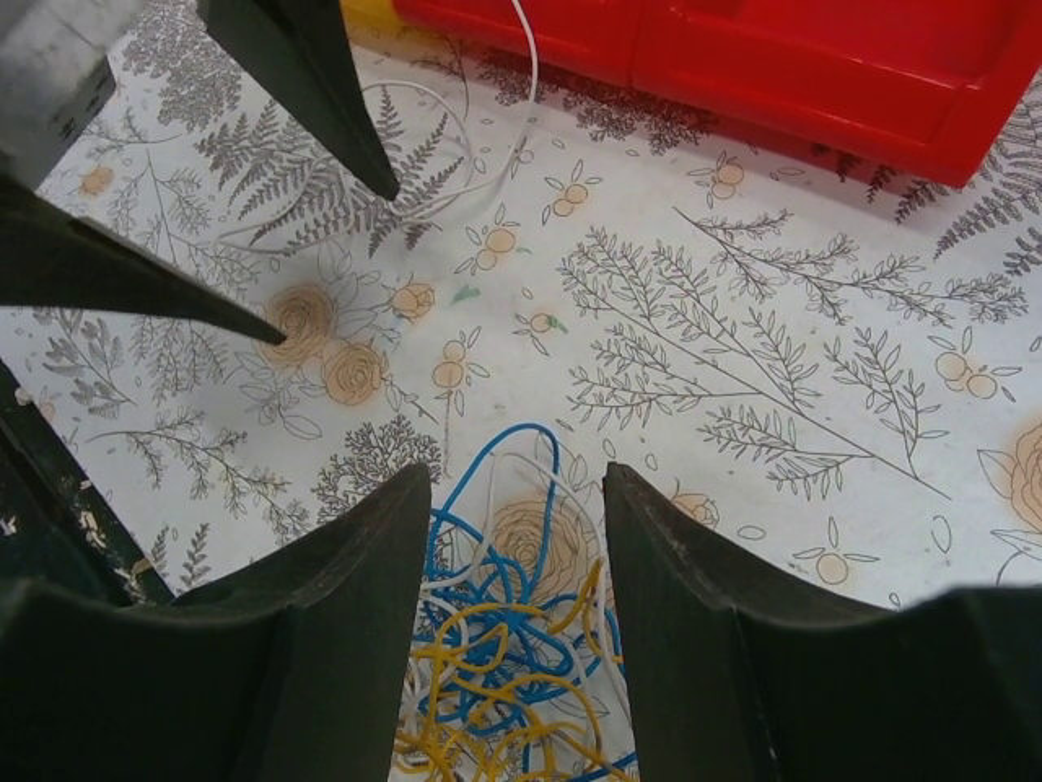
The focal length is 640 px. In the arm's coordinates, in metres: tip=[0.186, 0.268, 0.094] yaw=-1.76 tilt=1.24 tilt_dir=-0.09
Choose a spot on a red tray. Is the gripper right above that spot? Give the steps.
Red tray: at (909, 85)
Going straight down, the gripper lands at: (581, 531)
Error right in the image: about 0.113 m
Error up in the image: about 0.122 m
Image right, in the arm's axes = (cos(yaw), sin(yaw)) = (cos(-1.76), sin(-1.76)) = (-0.188, -0.982)
Image up, in the arm's axes = (-sin(yaw), cos(yaw)) = (0.982, -0.188)
Move = error right * image right + error up * image up = 0.113 * (-0.188, -0.982) + 0.122 * (0.982, -0.188) = (0.099, -0.134) m
New position = tip + move = (0.186, 0.268) + (0.099, -0.134) = (0.285, 0.134) m
Distance to move = sqrt(0.099^2 + (-0.134)^2) = 0.167 m
Lined up (within 0.02 m)? 0.167 >= 0.02, so no
